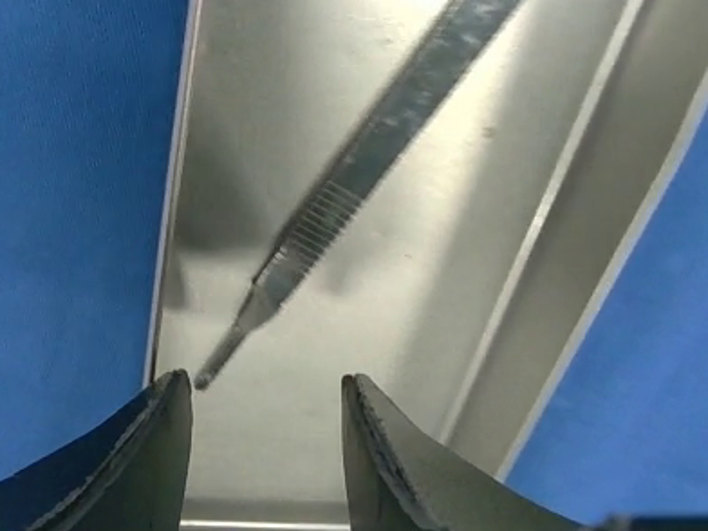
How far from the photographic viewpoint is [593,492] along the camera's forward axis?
227mm

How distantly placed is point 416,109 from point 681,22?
0.163 feet

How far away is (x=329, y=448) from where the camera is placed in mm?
198

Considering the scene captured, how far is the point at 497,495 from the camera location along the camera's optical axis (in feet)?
0.27

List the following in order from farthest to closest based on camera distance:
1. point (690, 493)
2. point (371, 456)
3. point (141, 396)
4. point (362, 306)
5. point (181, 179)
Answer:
point (690, 493) → point (362, 306) → point (181, 179) → point (141, 396) → point (371, 456)

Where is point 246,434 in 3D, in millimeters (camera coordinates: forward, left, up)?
(189, 29, -46)

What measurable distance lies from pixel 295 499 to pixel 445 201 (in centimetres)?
10.3

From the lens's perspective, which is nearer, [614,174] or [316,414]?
[614,174]

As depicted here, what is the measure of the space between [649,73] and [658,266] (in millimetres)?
55

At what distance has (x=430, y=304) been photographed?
176mm

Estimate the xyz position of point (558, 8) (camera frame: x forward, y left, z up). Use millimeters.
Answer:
(141, -39, 49)

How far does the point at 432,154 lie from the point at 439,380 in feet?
0.22

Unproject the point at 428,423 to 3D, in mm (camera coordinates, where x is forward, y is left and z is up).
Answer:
(198, -21, -44)

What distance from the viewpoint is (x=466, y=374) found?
0.19m

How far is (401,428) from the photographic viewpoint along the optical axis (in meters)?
0.11

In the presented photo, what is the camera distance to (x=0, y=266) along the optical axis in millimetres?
147

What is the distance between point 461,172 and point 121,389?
9.6cm

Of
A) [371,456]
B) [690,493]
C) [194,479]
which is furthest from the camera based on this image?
[690,493]

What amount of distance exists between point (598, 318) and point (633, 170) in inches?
2.16

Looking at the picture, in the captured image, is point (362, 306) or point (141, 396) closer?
point (141, 396)

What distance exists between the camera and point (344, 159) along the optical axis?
150 mm

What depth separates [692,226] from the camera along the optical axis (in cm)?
17.5

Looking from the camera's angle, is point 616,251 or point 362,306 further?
point 362,306
